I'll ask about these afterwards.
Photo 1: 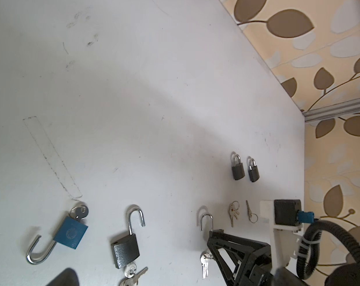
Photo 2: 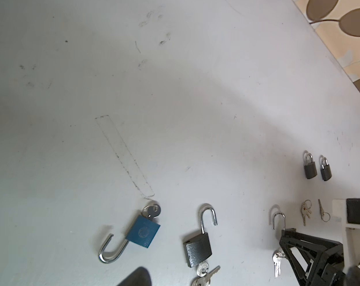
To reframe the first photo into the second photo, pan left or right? left
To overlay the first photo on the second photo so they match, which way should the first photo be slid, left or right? right
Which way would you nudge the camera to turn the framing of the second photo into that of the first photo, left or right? right
